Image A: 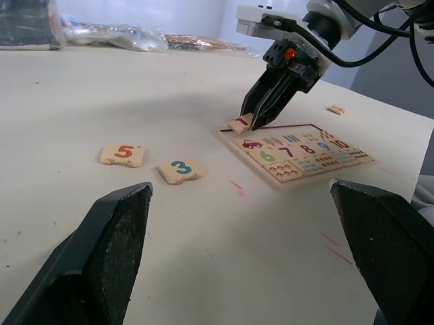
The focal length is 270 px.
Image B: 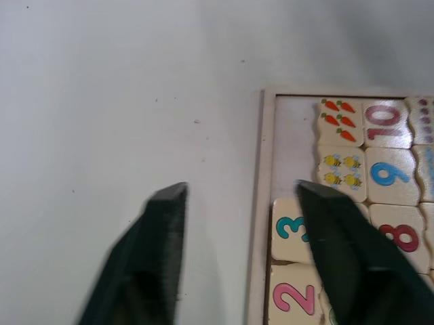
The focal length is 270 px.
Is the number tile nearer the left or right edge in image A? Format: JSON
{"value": "left"}

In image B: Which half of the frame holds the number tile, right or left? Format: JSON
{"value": "right"}

